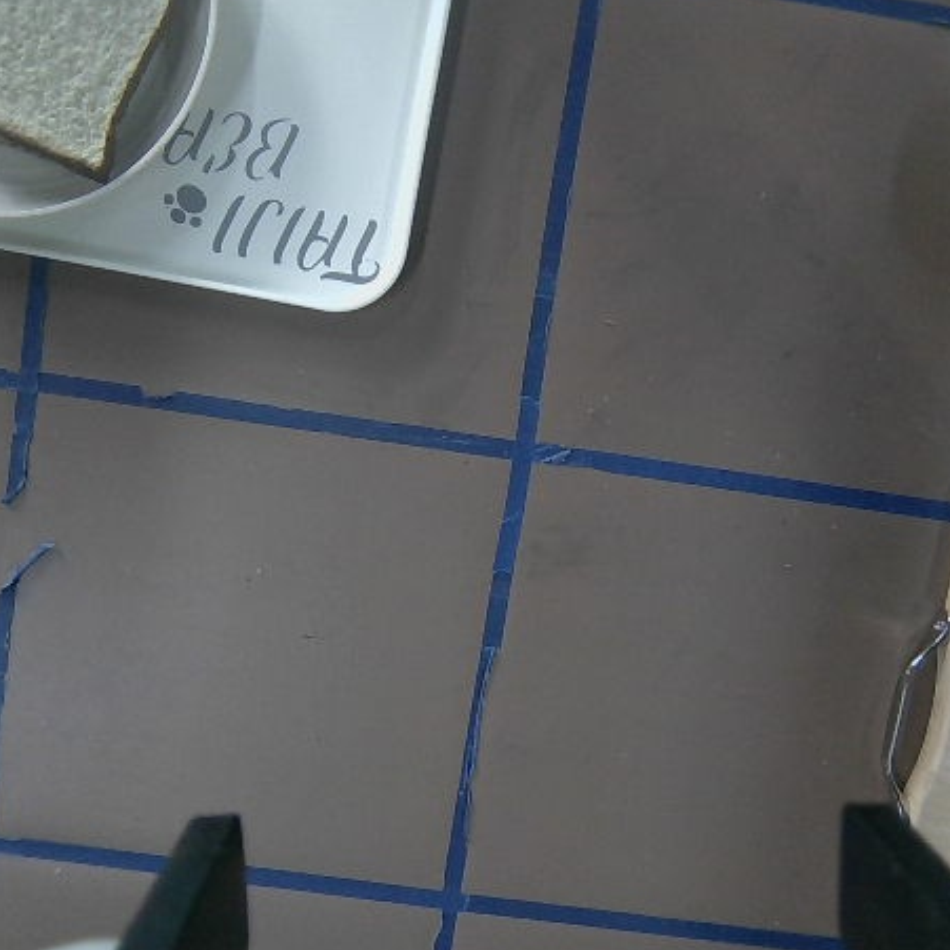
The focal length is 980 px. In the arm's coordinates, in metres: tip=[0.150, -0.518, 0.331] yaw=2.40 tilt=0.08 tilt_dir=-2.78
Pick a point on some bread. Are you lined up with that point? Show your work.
Bread: at (20, 36)
Going straight down, the gripper lands at: (466, 566)
Offset right in the picture ≈ -0.190 m
Offset up in the picture ≈ 0.243 m
Picture right, in the arm's axes = (cos(yaw), sin(yaw)) = (cos(2.40), sin(2.40)) = (-0.737, 0.675)
Picture up, in the arm's axes = (-sin(yaw), cos(yaw)) = (-0.675, -0.737)
Move = offset right × picture right + offset up × picture up = -0.190 × (-0.737, 0.675) + 0.243 × (-0.675, -0.737) = (-0.024, -0.307) m
New position = tip + move = (0.150, -0.518) + (-0.024, -0.307) = (0.126, -0.825) m
Distance to move = √((-0.024)² + (-0.307)²) = 0.308 m
Lined up (within 0.02 m)? 0.308 ≥ 0.02, so no
